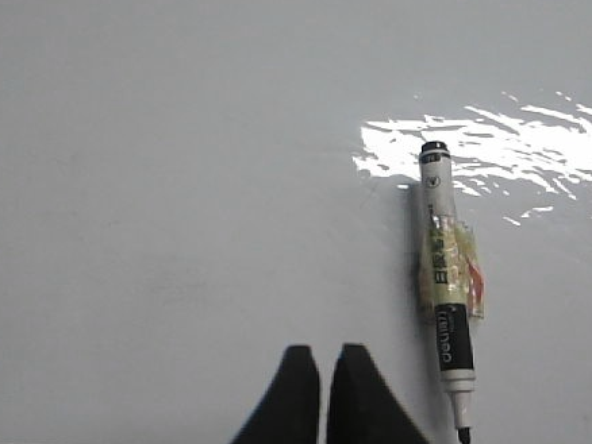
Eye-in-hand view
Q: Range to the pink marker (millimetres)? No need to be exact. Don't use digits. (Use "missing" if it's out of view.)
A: missing
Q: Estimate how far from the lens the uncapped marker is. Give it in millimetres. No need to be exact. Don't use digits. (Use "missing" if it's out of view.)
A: Two hundred eighty-eight millimetres.
